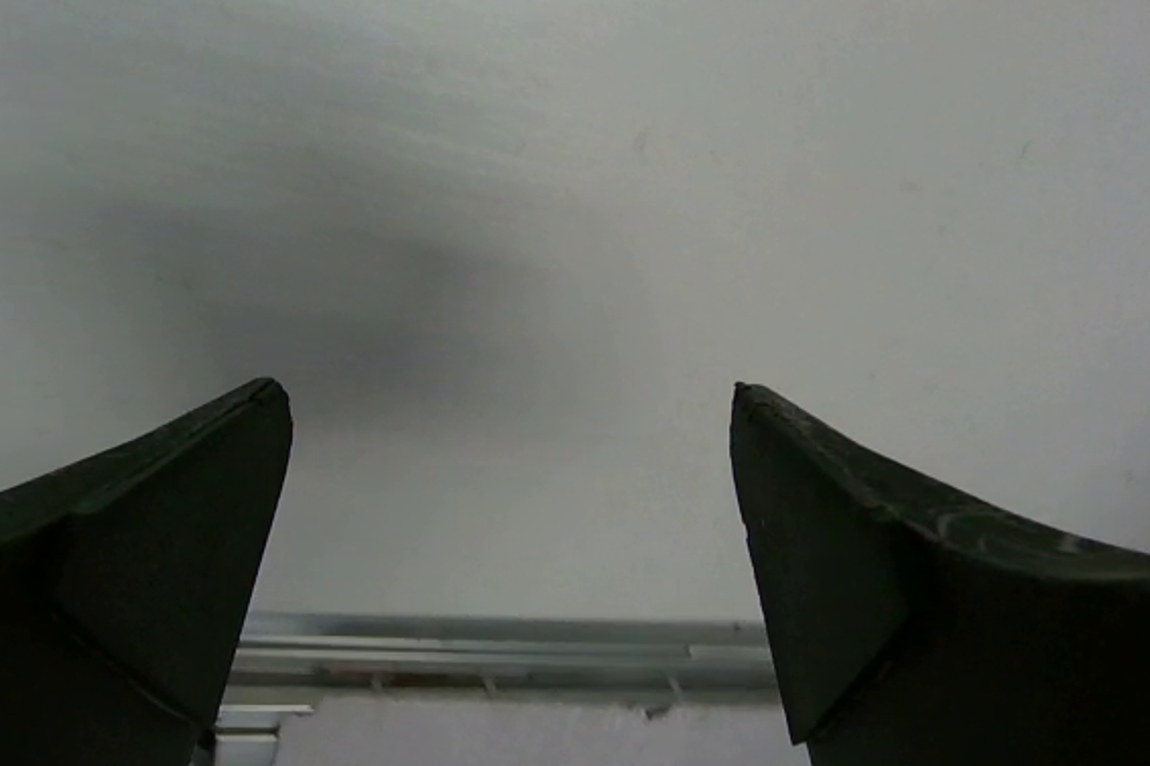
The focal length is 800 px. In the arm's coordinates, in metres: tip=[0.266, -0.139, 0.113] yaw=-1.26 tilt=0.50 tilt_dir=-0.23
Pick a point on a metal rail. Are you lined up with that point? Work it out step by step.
Metal rail: pixel (510, 649)
Spot straight below the gripper: (425, 215)
Error right in the picture ≈ 0.024 m
Error up in the picture ≈ -0.205 m
Picture right, in the arm's axes = (cos(yaw), sin(yaw)) = (cos(-1.26), sin(-1.26)) = (0.306, -0.952)
Picture up, in the arm's axes = (-sin(yaw), cos(yaw)) = (0.952, 0.306)
Move = error right × picture right + error up × picture up = 0.024 × (0.306, -0.952) + (-0.205) × (0.952, 0.306) = (-0.188, -0.086) m
Target = tip + move = (0.266, -0.139) + (-0.188, -0.086) = (0.078, -0.225) m
Distance to move = √((-0.188)² + (-0.086)²) = 0.207 m
Lined up (within 0.02 m)? 0.207 ≥ 0.02, so no
